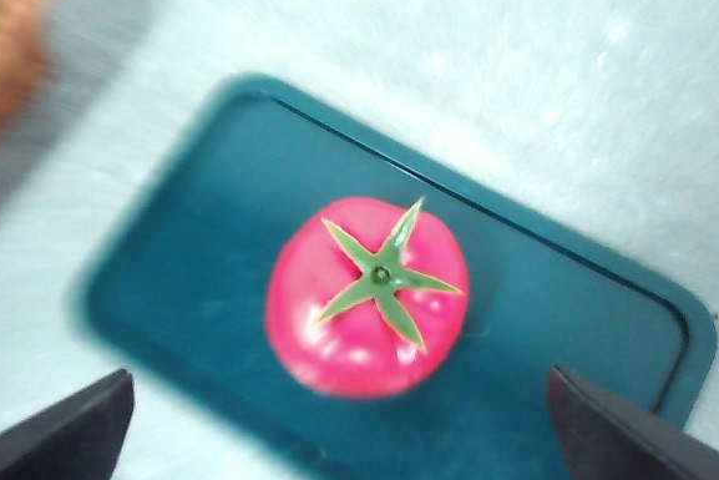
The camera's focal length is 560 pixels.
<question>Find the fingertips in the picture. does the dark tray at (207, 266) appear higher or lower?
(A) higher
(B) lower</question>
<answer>(A) higher</answer>
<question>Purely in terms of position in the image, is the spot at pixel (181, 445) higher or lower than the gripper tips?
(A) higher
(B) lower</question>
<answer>(B) lower</answer>
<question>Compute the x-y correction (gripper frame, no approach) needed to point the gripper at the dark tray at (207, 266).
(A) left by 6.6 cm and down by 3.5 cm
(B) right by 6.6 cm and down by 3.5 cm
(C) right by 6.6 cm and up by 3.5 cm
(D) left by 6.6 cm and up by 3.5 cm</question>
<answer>(A) left by 6.6 cm and down by 3.5 cm</answer>
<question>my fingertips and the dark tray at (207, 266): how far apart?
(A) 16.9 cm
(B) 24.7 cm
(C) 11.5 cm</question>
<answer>(A) 16.9 cm</answer>
